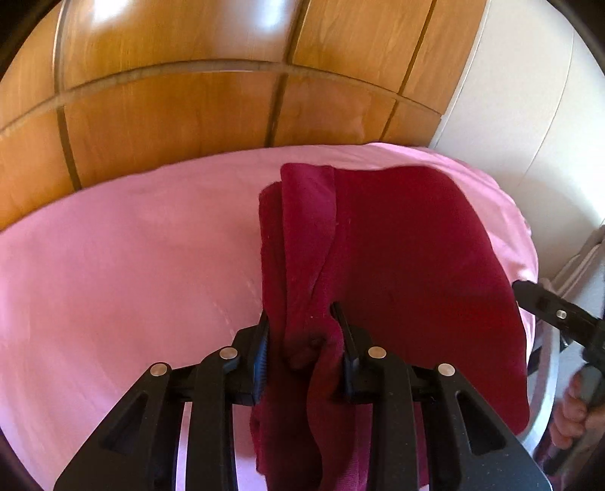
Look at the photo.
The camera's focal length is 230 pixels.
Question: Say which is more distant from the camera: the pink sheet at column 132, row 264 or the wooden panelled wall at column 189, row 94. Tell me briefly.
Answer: Probably the wooden panelled wall.

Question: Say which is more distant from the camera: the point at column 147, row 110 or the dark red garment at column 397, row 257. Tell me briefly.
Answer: Probably the point at column 147, row 110.

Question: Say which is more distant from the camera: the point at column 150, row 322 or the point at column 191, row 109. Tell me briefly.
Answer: Probably the point at column 191, row 109.

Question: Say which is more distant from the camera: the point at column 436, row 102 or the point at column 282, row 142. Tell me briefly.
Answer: Probably the point at column 436, row 102.

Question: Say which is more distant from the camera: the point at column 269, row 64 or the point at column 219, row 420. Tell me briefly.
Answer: Probably the point at column 269, row 64.

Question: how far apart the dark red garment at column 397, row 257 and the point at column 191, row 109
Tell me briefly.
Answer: About 369 millimeters, straight-line.

